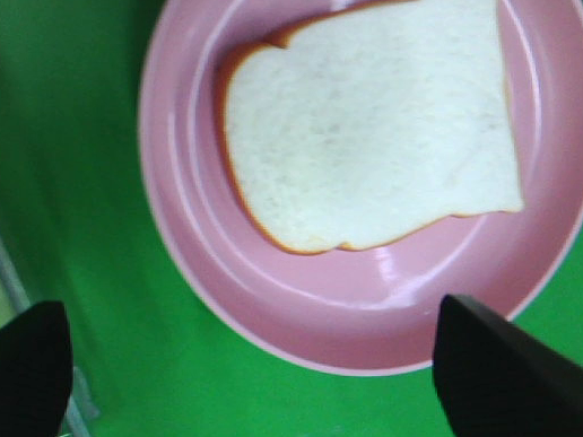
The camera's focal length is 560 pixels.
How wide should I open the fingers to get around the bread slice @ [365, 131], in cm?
12.5
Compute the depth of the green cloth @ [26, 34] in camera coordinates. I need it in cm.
21.5
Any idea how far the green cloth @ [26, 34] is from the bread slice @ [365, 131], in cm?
13.8
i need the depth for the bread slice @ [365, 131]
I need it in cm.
22.8
